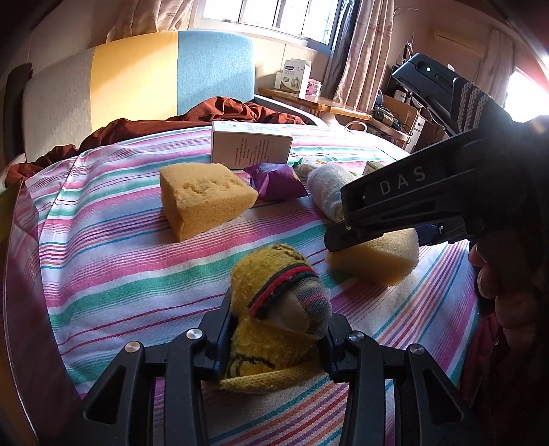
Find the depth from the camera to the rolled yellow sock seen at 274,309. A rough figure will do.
around 8 centimetres
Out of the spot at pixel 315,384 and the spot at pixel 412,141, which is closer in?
the spot at pixel 315,384
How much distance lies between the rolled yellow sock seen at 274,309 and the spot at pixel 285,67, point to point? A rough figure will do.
around 138 centimetres
